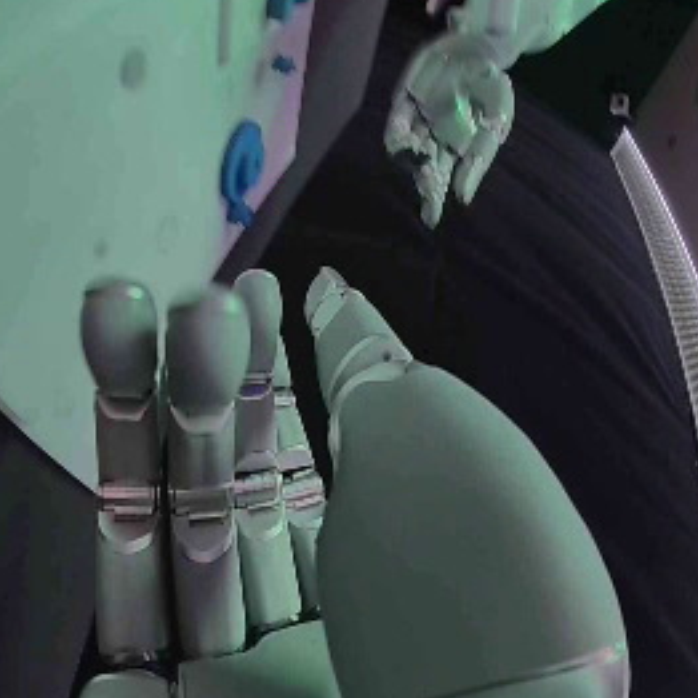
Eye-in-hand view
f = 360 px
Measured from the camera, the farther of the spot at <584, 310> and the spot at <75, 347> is the spot at <584, 310>.
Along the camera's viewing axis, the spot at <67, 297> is 6.4in out.
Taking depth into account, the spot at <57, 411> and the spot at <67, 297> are 2.2in apart.
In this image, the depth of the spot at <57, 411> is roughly 6.7in.
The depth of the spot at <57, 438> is 6.8in.
